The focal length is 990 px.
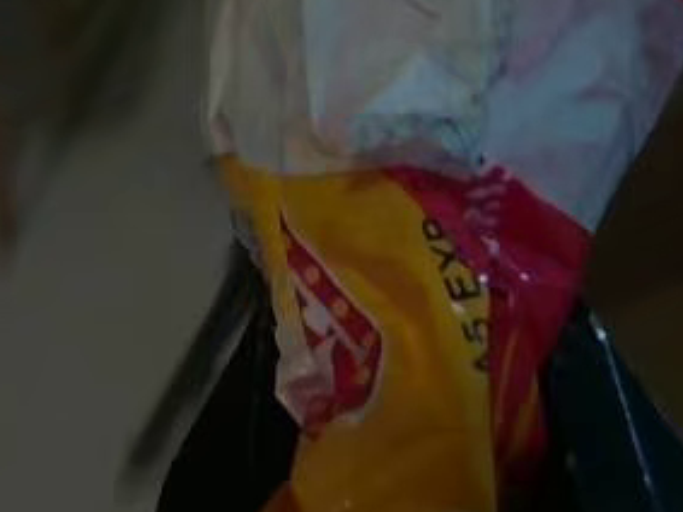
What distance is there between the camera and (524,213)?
0.069m

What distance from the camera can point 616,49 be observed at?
0.076 m

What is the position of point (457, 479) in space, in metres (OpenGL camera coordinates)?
(0.007, -0.014, -0.064)

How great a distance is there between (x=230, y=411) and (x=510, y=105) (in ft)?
0.097

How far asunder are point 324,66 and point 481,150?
1.3cm

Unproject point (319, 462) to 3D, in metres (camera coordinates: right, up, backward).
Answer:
(-0.001, -0.013, -0.064)

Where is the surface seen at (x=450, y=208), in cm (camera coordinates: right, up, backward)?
(0.7, 0.3, -6.6)

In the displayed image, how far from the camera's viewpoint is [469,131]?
67 mm

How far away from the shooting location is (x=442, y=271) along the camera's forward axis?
0.213 feet

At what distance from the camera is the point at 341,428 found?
0.064 metres

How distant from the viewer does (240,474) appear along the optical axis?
6.8cm

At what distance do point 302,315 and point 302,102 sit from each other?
0.051ft

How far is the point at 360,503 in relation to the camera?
0.208ft

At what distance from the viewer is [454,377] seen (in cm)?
6.4

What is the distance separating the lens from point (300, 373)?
2.60 inches
